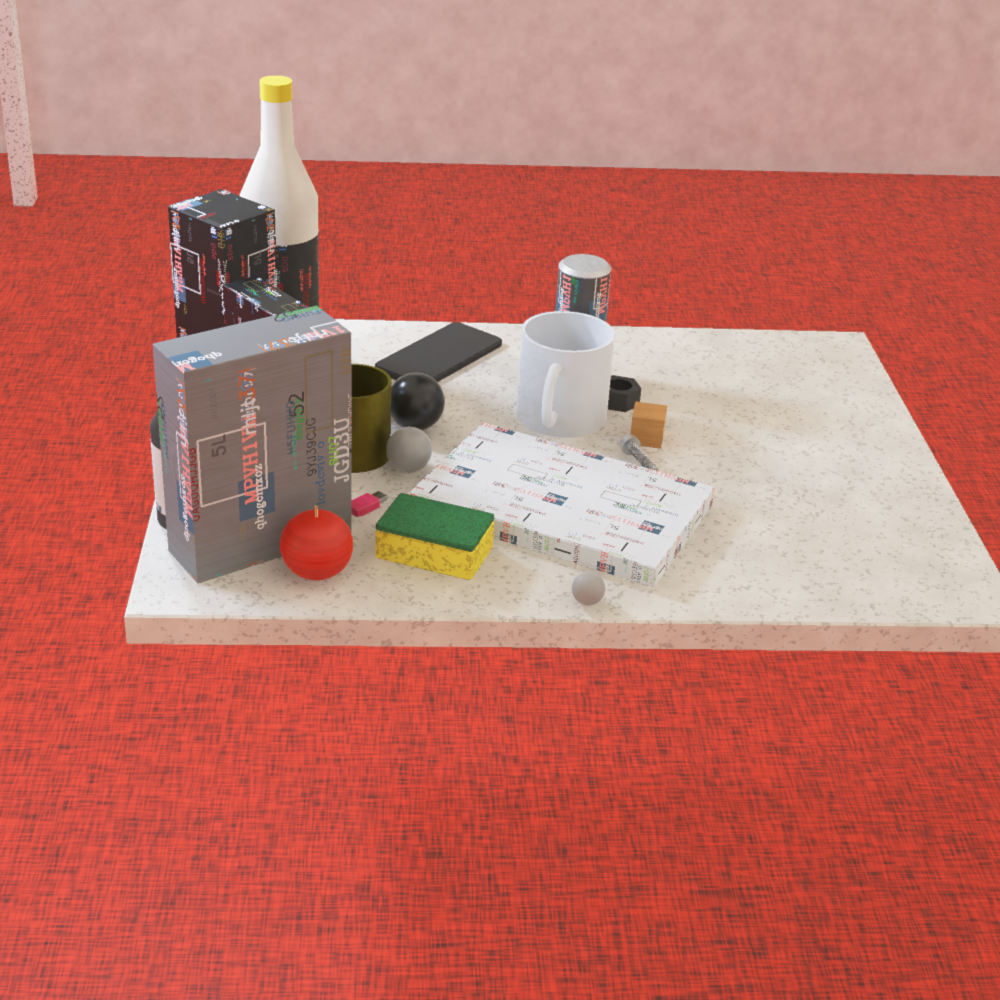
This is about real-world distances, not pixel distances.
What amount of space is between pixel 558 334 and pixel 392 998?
752mm

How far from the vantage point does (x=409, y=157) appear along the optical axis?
3952 millimetres

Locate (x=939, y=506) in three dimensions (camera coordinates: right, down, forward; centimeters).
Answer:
(41.1, 0.6, 145.1)

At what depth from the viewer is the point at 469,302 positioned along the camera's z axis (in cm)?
326.0

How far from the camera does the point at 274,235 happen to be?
143.9 cm

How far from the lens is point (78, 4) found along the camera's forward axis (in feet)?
12.11

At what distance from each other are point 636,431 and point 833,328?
184.2 centimetres

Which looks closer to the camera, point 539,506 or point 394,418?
point 539,506

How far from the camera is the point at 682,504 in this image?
1392 mm

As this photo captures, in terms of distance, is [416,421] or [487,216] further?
[487,216]

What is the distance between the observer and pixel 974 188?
400.6 centimetres

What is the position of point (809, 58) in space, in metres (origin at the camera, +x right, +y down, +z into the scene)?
(0.776, -1.107, 3.890)

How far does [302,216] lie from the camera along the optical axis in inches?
59.48

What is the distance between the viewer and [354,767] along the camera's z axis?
2.02 m

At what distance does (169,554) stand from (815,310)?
225.5 cm

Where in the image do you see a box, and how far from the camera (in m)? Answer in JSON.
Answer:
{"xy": [252, 436], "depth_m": 1.248}

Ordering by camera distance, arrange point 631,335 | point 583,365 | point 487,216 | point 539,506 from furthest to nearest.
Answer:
point 487,216 > point 631,335 > point 583,365 > point 539,506

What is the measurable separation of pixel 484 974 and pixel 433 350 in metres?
0.70

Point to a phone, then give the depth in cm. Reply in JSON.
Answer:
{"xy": [441, 352], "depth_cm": 165.2}
